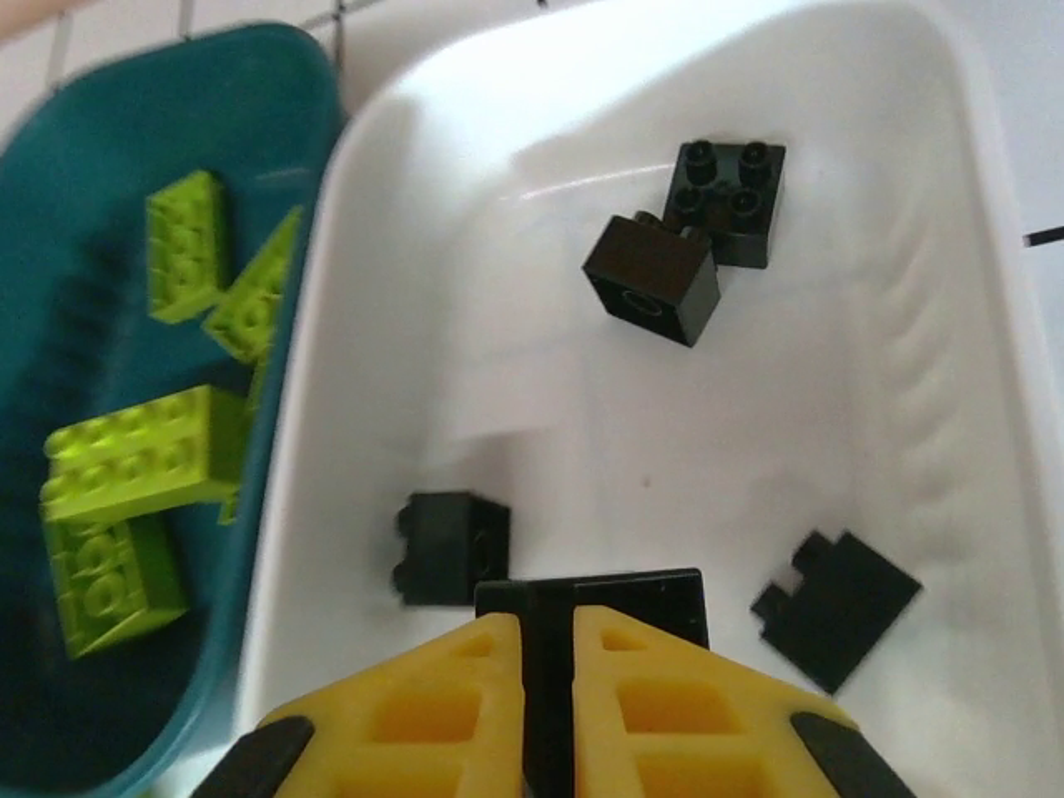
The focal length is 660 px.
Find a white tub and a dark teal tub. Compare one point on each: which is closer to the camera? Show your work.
White tub: pixel (858, 389), depth ≈ 18.3 cm
Dark teal tub: pixel (238, 103), depth ≈ 25.2 cm
Comparison: 18.3 < 25.2
Answer: white tub
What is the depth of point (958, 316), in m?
0.14
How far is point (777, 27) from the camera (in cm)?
17.0
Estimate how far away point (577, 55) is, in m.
0.19
